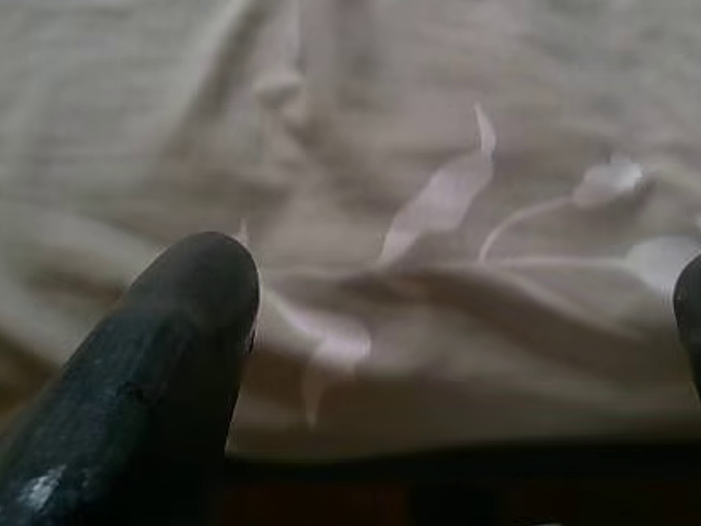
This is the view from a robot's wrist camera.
Tell me which of the point at column 346, row 451 and the point at column 252, row 278 is more distant from the lens. Reply in plain English.
It's the point at column 346, row 451.
How far from the camera would you say the point at column 225, row 2 is? Reply in plain English.
I'd estimate 26.6 cm.
Depth to the point at column 26, row 167, please. Reply in plain English.
Depth: 26.4 cm.
Measure the point at column 225, row 2 to the point at column 346, row 451, straight line. Reply in plain English.
That's roughly 18.2 cm.
What's the depth of the point at column 240, row 43 in this frame? Reply in plain English.
Its depth is about 26.2 cm.
I need the actual distance from the point at column 308, row 152 to the point at column 252, row 278, not the on-screen one. Reply in plain English.
Around 15.6 cm, point to point.
quick q: the point at column 431, row 82 under 50 cm from the cam?
Yep
what depth is the point at column 308, row 152 at
Reply in plain English.
Roughly 25.1 cm.
